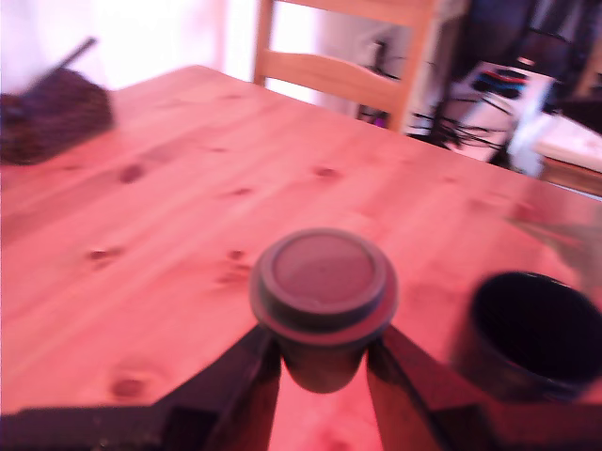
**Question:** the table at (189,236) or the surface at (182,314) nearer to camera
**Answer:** The surface at (182,314)

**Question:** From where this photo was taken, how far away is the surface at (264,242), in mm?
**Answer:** 422 mm

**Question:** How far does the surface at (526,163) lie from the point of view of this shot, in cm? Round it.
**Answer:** 125 cm

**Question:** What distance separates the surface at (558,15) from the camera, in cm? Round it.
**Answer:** 196 cm

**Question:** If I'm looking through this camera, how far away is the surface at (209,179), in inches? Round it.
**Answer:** 20 in

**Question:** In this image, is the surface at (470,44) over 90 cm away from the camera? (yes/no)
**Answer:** Yes

